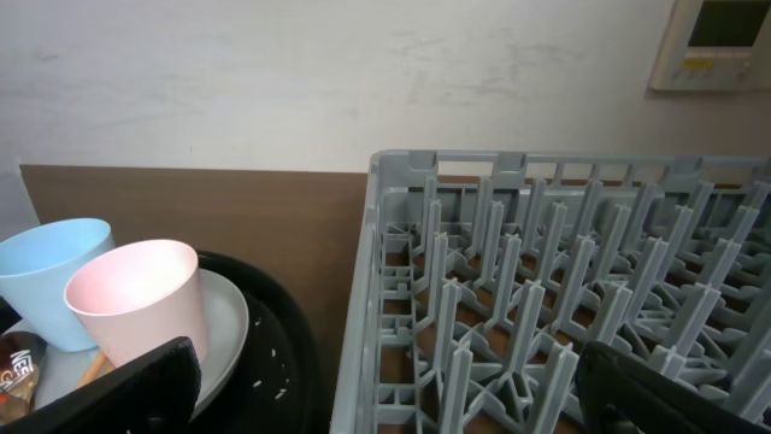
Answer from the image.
Robot, how far forward along the tool axis is the pink cup at (133, 293) from your fingertips?
(a) 16 centimeters
(b) 7 centimeters
(c) 34 centimeters
(d) 74 centimeters
Answer: (a)
Current distance from fingertips to the pale plate at (65, 365)?
(a) 48 centimeters
(b) 31 centimeters
Answer: (b)
Is the small light-blue cup at (49, 251) further left than the gripper is?
(a) No
(b) Yes
Answer: (b)
The pink cup at (133, 293) sideways from the fingers: how far?
(a) right: 18 centimeters
(b) left: 18 centimeters
Answer: (b)
Tell me how much farther the gripper must advance to line up with the small light-blue cup at (49, 251).
(a) 13 centimeters
(b) 19 centimeters
Answer: (b)
